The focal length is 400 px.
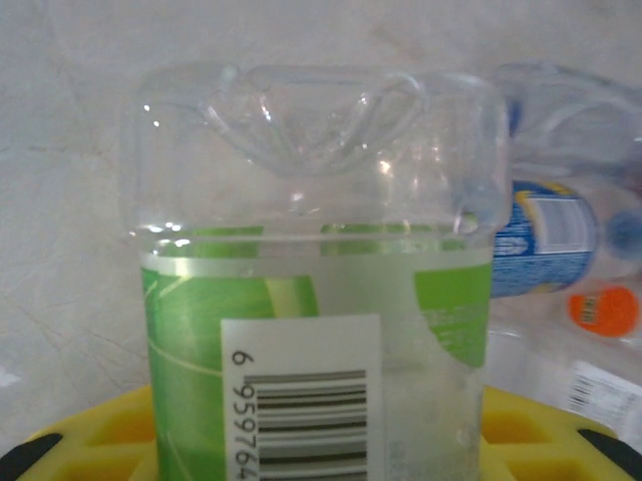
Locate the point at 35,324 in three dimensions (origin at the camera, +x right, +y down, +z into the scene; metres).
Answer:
(-0.104, 0.031, 0.145)

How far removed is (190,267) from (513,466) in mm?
52

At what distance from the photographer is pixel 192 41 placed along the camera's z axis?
0.169 meters

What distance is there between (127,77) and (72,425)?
0.459 ft

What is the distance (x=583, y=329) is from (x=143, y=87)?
0.258 metres

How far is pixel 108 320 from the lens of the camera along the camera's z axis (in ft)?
0.504

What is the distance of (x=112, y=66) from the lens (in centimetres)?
15.7

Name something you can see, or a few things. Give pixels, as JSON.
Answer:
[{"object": "clear plastic bottle", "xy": [316, 302]}]

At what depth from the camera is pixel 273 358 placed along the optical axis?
0.163ft

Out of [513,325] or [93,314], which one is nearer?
[93,314]

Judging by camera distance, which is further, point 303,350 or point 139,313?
point 139,313

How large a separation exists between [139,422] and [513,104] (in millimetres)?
200

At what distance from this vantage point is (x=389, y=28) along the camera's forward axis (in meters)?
0.208

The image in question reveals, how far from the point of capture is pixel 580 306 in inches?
8.75

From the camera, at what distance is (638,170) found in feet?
0.749

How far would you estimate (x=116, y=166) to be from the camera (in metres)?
0.157

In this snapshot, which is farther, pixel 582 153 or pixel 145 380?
pixel 582 153

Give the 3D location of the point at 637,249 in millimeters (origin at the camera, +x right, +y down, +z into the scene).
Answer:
(179, 4, 216)
